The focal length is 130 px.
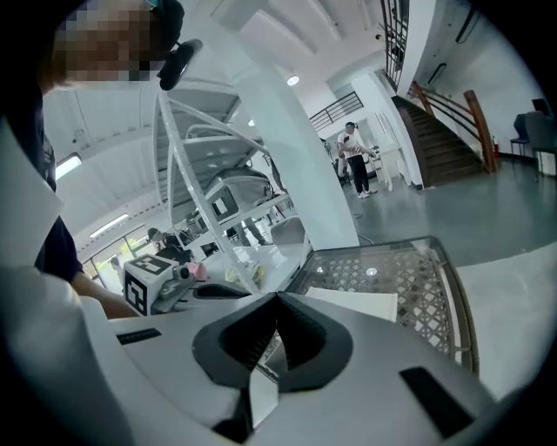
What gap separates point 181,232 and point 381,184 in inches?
162.82

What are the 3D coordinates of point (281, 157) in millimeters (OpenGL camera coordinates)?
(13, 339, -634)

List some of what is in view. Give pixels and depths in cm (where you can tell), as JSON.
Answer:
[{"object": "cart", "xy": [419, 289]}, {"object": "person", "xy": [352, 156], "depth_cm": 211.8}]

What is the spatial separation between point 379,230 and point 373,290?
116.7 centimetres

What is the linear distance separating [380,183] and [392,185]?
0.80 meters

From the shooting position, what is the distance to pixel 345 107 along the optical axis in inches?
137.02

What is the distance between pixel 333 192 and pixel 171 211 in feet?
4.42

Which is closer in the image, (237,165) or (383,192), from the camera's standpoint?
(237,165)

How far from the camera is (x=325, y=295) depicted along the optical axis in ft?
1.08

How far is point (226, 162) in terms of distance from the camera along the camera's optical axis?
863 millimetres

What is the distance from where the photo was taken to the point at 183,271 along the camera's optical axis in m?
0.18

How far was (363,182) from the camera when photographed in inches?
92.34

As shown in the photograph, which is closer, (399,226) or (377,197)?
(399,226)

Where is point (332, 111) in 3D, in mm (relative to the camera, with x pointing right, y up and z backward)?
(1963, 4119, -3809)

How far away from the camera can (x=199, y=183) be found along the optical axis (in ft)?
3.12

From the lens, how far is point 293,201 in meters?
0.71

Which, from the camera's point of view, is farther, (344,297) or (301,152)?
(301,152)

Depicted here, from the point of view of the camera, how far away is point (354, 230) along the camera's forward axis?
0.77 metres
